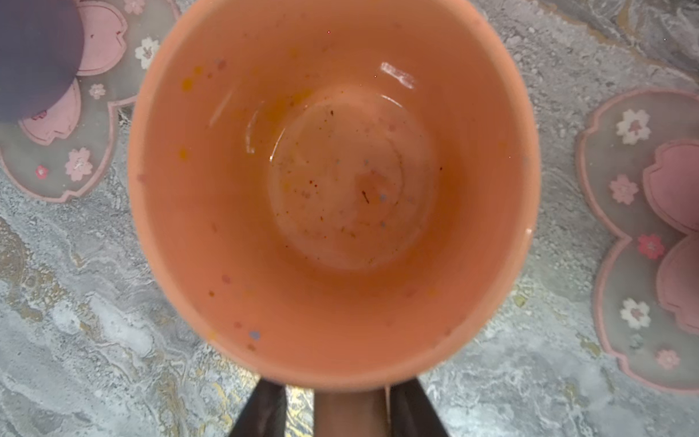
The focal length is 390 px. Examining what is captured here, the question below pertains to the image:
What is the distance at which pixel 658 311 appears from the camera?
176mm

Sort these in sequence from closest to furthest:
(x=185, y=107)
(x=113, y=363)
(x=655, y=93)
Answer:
(x=185, y=107), (x=655, y=93), (x=113, y=363)

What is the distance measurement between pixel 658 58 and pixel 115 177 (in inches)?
10.29

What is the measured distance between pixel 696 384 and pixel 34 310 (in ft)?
1.00

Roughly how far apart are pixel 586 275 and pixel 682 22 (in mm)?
114

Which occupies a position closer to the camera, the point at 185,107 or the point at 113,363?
the point at 185,107

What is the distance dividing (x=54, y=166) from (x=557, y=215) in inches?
9.65

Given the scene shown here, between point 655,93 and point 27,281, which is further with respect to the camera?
point 27,281

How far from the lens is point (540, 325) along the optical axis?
18.1 cm

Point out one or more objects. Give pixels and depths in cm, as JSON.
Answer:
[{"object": "flower coaster", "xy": [114, 24], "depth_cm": 18.5}]

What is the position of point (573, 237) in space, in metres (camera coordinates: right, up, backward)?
(0.099, -0.007, -0.178)

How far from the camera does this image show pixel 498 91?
0.273ft

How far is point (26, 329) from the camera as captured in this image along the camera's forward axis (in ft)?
0.65

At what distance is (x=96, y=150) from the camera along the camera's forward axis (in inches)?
7.46

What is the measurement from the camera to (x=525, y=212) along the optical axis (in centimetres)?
8.0

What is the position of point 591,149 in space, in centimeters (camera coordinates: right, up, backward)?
(10.7, 2.9, -17.4)

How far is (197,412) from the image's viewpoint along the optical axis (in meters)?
0.19

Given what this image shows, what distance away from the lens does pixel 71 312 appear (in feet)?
0.64
